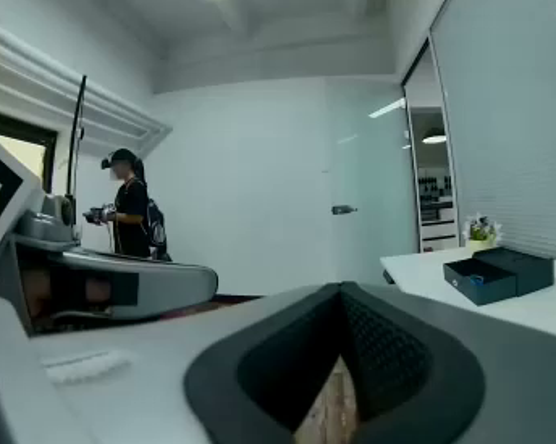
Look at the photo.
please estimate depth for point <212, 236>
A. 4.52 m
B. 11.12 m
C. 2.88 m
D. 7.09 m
C
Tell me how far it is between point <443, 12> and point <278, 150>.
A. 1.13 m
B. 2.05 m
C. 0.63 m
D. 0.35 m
B
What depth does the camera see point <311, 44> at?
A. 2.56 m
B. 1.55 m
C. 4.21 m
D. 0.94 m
A
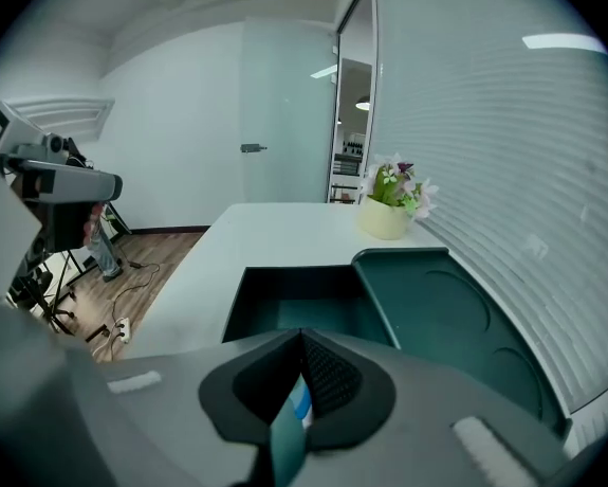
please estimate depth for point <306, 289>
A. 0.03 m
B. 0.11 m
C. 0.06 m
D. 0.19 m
D
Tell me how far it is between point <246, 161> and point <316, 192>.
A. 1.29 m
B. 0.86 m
B
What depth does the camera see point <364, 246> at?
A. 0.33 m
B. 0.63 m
A
